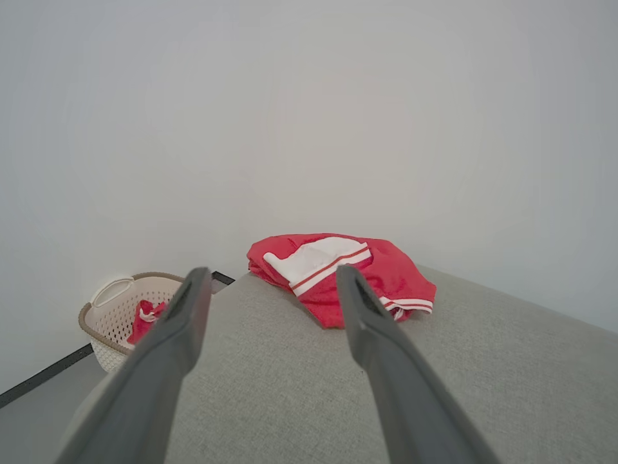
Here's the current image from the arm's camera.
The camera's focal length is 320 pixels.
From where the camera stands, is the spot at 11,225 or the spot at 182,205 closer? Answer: In the comparison between the spot at 11,225 and the spot at 182,205, the closer to the camera is the spot at 11,225.
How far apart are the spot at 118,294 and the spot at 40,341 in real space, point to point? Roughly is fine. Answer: distance from the spot at 118,294 to the spot at 40,341 is roughly 0.16 metres
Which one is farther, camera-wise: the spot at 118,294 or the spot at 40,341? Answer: Comparing how far the spot at 118,294 and the spot at 40,341 are from the camera, the farther is the spot at 118,294.
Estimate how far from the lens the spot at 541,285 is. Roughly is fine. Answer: The picture puts the spot at 541,285 at a depth of 0.63 metres.
